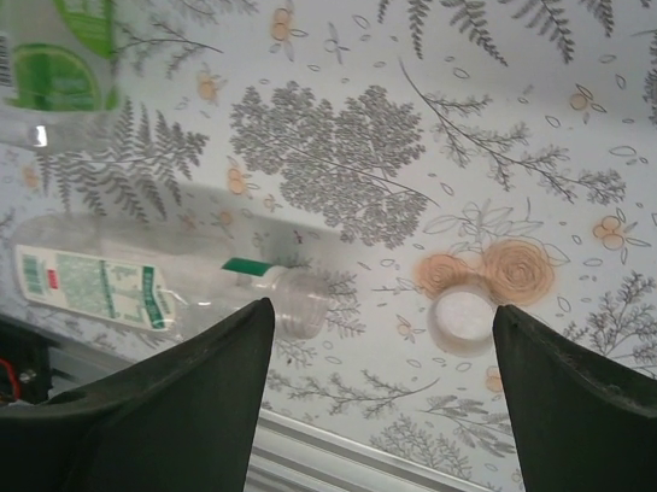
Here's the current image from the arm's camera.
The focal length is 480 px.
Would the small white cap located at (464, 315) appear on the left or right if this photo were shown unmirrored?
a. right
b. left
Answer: a.
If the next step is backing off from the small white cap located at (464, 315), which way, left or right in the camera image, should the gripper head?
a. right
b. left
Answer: b.
